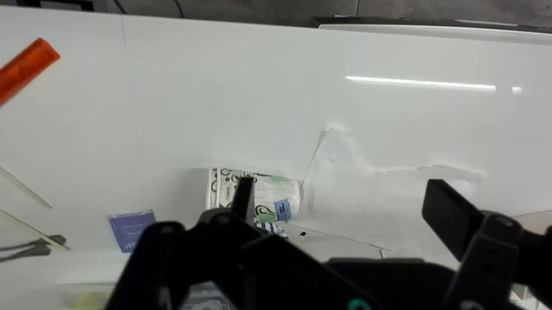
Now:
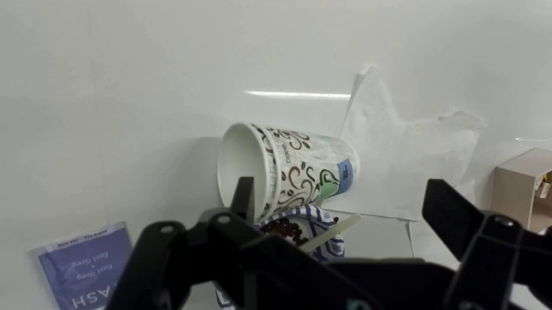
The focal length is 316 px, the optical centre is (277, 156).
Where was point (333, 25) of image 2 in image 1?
[297, 96]
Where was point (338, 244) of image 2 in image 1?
hidden
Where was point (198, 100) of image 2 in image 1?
[194, 145]
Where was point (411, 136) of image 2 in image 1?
[383, 180]
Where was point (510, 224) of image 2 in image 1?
on the gripper
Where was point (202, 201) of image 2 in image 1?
[197, 205]
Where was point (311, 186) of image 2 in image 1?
hidden
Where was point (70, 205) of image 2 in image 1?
[124, 196]
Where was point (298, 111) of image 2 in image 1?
[268, 155]
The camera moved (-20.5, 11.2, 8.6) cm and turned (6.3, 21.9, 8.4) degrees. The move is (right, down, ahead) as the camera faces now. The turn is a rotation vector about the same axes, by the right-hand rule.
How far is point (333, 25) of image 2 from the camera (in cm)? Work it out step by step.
In image 1: (297, 96)
Lens distortion: small
Corrected for the turn = (297, 96) rotated by (-6.3, -21.9, -8.4) degrees = (167, 136)
Parallax in x = 167 − 333 = -166 px
Pixels from centre = 167 − 277 = -110 px
Depth = (focal length × move right − pixels from centre × move ahead) / parallax = (316 × (-20.5) − (-110) × 8.6) / (-166) = (-6478 − (-946)) / (-166) = -5532 / (-166) = 33.3 cm
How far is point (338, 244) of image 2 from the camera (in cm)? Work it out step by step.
In image 1: hidden, so can't triangulate
Depth by eye ≈ 36.3 cm
